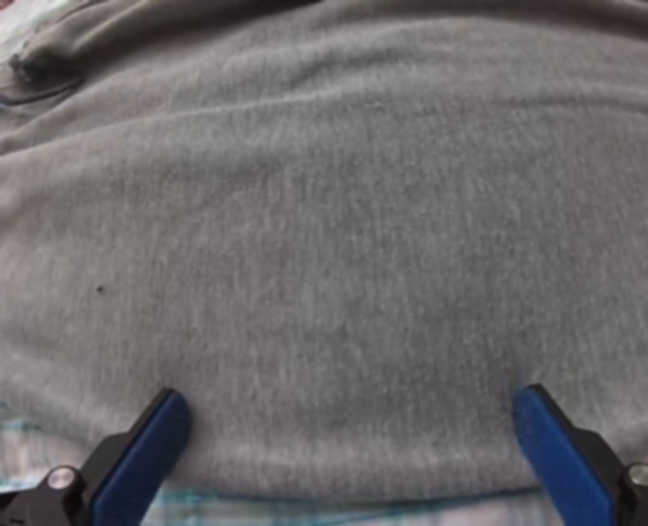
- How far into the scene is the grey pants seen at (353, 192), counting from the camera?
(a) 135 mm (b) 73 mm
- (a)
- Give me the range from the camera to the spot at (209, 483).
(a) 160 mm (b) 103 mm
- (b)
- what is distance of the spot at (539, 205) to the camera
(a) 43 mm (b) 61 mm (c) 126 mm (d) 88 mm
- (c)
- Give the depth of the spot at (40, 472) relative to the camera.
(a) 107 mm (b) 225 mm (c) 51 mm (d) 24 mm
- (a)
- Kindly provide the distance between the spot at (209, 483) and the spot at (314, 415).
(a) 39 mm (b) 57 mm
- (a)
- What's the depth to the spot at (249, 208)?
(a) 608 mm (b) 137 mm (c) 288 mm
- (b)
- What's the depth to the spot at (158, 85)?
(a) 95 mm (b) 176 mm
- (b)
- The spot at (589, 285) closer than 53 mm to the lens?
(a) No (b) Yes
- (a)
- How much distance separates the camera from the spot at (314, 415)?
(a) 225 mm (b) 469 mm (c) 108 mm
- (c)
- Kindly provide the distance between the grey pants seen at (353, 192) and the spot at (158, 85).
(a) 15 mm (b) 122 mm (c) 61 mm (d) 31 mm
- (b)
